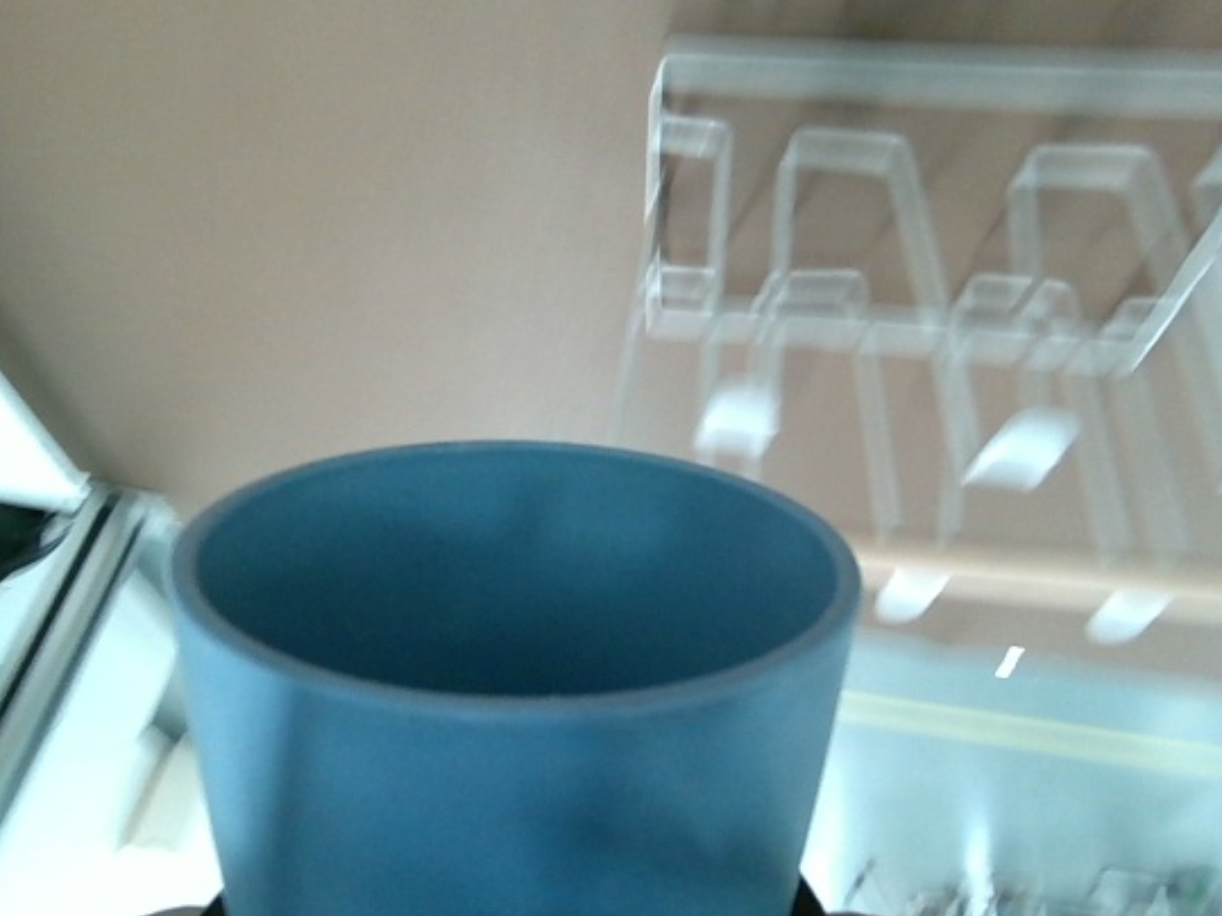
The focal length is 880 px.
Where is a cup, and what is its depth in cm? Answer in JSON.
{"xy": [513, 728], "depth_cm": 7.3}
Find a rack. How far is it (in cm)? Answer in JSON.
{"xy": [944, 316], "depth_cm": 39.8}
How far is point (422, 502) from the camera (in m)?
0.132
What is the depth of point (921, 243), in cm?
36.7
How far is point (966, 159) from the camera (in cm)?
33.3
